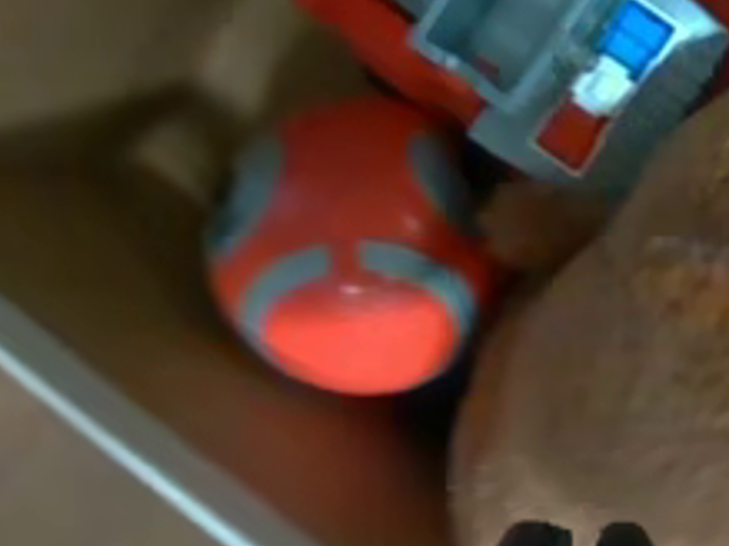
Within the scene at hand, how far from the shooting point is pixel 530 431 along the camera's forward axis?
0.501 ft

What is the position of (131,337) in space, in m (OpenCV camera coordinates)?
(-0.039, 0.011, 0.201)

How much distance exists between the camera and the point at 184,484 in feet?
0.58

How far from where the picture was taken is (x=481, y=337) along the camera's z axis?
204 mm

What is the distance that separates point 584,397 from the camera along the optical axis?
14.4cm

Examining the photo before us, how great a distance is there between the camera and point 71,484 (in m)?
0.30

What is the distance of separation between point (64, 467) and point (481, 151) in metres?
0.16

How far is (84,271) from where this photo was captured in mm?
211

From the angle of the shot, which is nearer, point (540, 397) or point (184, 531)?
point (540, 397)

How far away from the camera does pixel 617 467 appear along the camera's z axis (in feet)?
0.45

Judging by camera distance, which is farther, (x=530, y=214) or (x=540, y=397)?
(x=530, y=214)

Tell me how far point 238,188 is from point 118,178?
0.189ft

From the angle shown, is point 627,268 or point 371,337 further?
point 371,337

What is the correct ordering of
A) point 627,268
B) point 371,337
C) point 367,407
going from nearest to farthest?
point 627,268 < point 371,337 < point 367,407

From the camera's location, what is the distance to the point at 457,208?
0.20 meters

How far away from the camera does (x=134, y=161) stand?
0.857 ft

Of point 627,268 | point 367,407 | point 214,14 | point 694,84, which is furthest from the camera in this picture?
point 214,14

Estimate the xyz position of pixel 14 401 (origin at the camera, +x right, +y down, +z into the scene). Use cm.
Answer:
(-8.9, 3.3, 30.5)

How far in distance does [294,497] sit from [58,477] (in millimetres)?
135

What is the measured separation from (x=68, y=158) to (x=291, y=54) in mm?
57

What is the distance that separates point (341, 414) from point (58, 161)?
8.2cm

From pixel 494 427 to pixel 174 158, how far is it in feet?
0.43

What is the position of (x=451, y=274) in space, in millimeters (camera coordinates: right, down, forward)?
(16, 0, 196)
